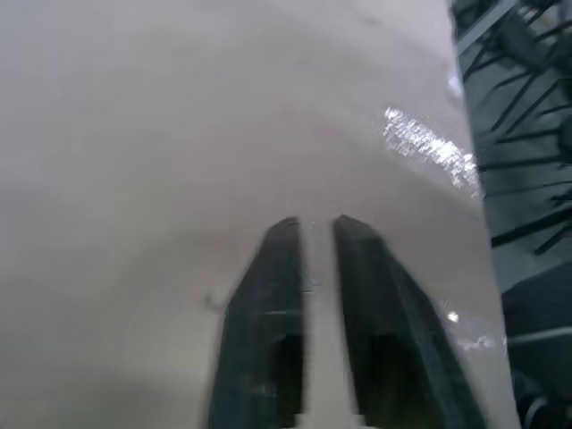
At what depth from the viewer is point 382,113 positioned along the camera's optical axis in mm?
253

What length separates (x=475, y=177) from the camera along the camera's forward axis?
27.7cm

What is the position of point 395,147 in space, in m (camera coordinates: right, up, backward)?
(0.075, 0.047, -0.243)

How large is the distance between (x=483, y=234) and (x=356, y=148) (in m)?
0.111

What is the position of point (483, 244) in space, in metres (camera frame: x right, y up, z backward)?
(0.136, -0.020, -0.240)

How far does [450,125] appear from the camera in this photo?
0.289 m

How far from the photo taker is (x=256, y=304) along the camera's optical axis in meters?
0.067

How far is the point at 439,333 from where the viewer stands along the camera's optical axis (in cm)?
6.2

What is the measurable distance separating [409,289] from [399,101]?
235mm

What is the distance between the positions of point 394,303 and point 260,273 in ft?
0.089

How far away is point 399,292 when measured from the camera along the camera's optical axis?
0.220ft

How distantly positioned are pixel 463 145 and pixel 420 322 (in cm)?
26.7

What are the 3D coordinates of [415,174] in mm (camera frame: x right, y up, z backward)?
(88, 28, -239)

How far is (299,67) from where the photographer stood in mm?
233

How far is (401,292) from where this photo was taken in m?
0.067

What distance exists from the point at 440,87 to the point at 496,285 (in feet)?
0.583

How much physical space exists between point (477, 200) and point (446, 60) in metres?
0.156

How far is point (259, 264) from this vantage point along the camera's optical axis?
0.077 m
